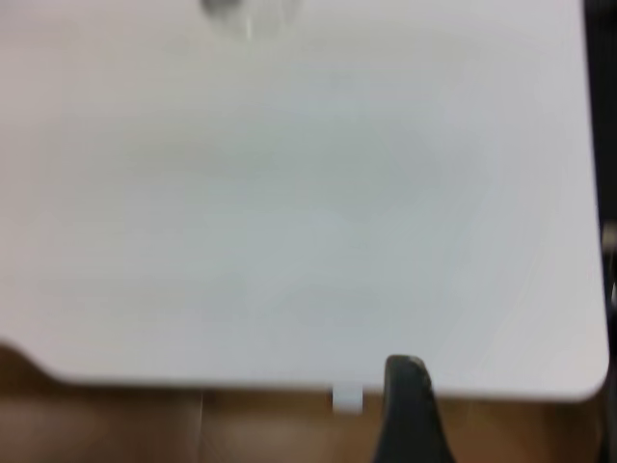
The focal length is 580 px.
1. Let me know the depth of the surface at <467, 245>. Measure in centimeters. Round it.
Around 46 centimeters
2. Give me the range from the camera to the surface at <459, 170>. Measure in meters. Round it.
Around 0.47 meters
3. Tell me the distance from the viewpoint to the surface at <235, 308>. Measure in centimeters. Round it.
Around 44 centimeters
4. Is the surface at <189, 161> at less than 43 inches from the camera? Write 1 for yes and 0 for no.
1
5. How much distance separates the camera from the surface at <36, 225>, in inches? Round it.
Around 18 inches
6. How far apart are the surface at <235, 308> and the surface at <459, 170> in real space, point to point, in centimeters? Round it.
Around 21 centimeters
